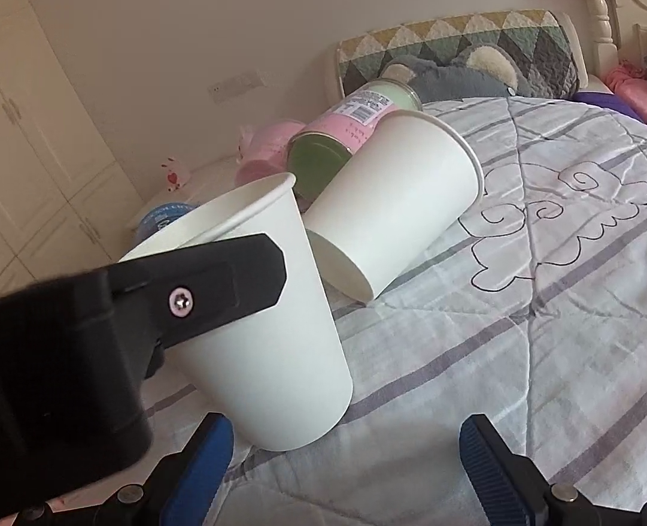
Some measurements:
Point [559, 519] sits 5.1 cm from the camera.
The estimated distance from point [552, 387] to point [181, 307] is 12.2 cm.
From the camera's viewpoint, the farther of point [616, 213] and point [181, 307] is point [616, 213].
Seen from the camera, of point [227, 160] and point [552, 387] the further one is point [227, 160].
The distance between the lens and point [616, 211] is 16.4 cm.
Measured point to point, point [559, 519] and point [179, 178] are 171.8 cm apart.
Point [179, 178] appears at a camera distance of 155.8 cm.
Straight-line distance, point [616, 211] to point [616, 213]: 0.3 cm.
